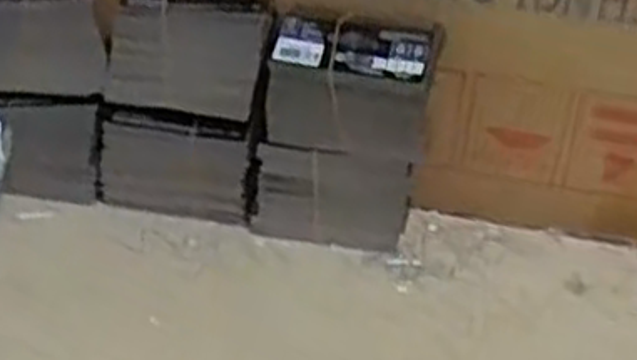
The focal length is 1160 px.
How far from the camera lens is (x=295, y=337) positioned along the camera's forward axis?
67.6 cm

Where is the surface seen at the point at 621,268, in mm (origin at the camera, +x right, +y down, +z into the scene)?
(203, 60, 800)

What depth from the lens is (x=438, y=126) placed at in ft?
2.75

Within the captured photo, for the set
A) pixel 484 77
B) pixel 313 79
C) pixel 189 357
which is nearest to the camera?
pixel 189 357

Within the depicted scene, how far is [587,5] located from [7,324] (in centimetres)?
41.6

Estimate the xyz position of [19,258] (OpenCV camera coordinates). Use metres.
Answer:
(-0.191, 0.050, 0.729)

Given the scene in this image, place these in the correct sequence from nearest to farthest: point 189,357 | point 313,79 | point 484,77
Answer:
point 189,357, point 313,79, point 484,77

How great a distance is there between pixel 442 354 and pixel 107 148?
0.886 feet

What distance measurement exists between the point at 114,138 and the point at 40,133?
0.06 m

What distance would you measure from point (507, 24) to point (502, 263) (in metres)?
0.16

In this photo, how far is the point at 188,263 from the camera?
748mm

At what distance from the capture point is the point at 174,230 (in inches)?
31.03

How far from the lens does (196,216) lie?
2.631 ft

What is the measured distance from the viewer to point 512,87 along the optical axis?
2.694 feet

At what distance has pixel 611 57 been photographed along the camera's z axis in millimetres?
793

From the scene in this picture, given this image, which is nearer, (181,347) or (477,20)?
(181,347)

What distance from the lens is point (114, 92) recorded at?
2.514ft

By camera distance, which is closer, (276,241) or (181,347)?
(181,347)

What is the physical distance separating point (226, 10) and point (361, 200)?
0.495ft

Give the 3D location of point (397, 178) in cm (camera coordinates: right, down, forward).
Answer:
(5.0, -0.1, 76.0)

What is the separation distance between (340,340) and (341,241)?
0.394 feet

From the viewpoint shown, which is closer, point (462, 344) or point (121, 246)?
point (462, 344)

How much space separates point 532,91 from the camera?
819 millimetres
